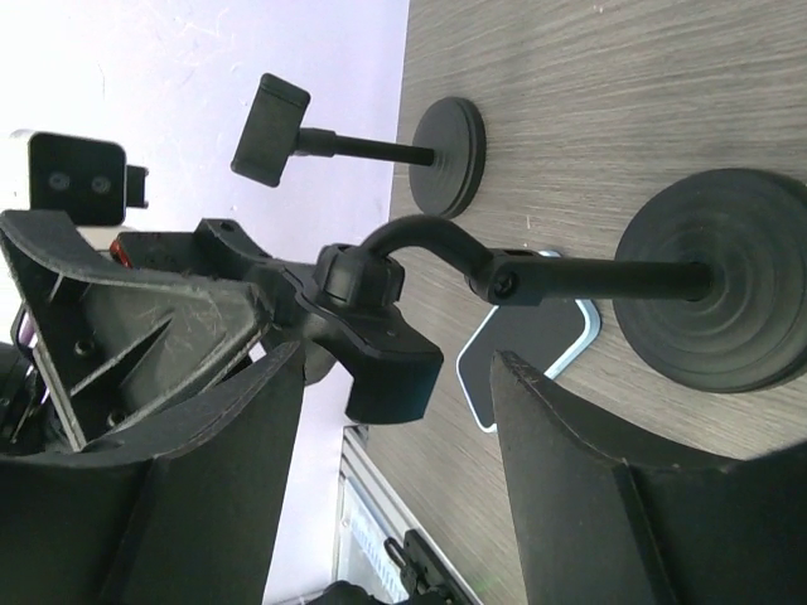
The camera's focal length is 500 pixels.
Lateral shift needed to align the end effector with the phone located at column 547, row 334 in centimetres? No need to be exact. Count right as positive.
10

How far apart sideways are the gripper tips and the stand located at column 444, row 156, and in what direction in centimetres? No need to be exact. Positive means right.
4

